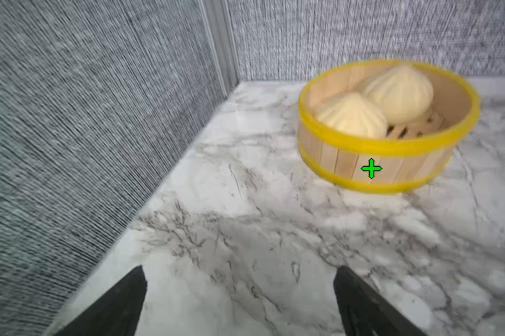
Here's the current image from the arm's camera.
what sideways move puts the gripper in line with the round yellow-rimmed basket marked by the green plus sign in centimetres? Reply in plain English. The arm's lateral step to align the jaws with the round yellow-rimmed basket marked by the green plus sign is 12.6 centimetres to the right.
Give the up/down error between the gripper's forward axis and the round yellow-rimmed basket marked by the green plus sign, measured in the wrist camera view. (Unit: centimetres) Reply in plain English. From the hand camera's perspective, the round yellow-rimmed basket marked by the green plus sign is offset from the gripper centerline by 0.7 centimetres up.
